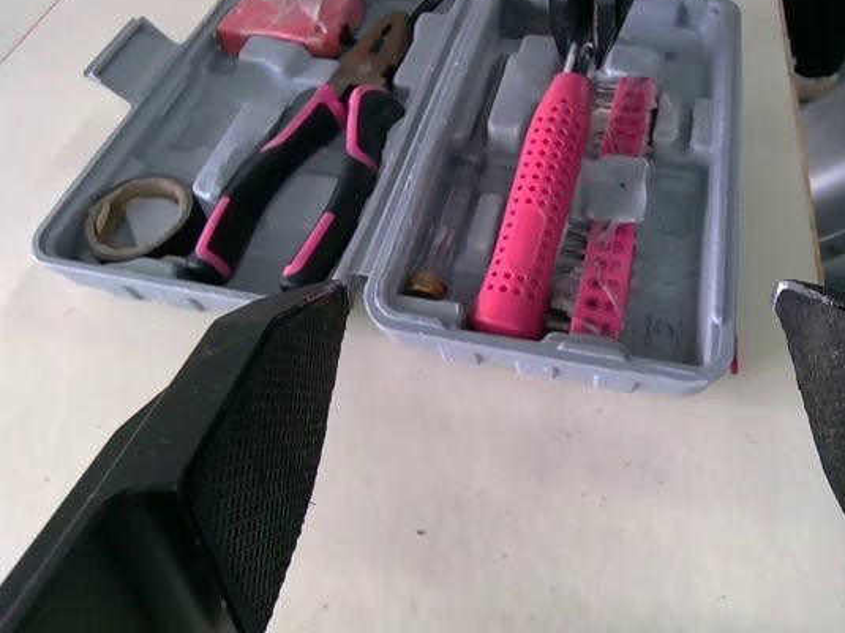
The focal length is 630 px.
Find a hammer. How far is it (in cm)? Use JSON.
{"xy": [529, 215], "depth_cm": 21.9}
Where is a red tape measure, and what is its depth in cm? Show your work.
Position in the image: (294, 10)
Edge pixels: (230, 8), (364, 13)
Size in the image = √((364 − 230)² + (13 − 8)²) = 134 px
Real size ≈ 6.4 cm
Distance from the camera = focal length × real size / size in the image = 630 × 6.4 / 134 = 30.1 cm
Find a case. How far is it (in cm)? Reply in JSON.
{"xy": [634, 368], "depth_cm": 19.1}
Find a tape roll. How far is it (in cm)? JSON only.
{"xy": [141, 215], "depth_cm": 24.5}
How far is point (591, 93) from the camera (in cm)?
24.6
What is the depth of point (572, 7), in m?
0.237
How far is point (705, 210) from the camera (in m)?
0.237
